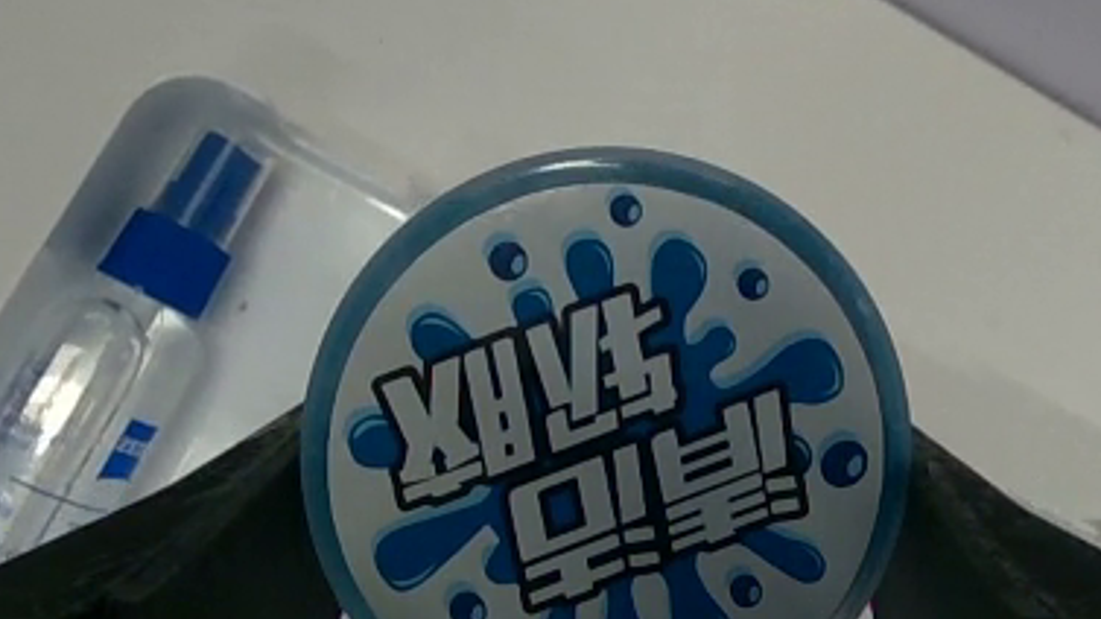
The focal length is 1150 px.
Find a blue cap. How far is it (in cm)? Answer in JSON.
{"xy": [167, 252], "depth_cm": 23.5}
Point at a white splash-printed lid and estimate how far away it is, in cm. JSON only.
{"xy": [608, 430], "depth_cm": 11.6}
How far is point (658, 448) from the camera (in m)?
0.116
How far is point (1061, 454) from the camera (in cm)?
28.2
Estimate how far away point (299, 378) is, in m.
0.258
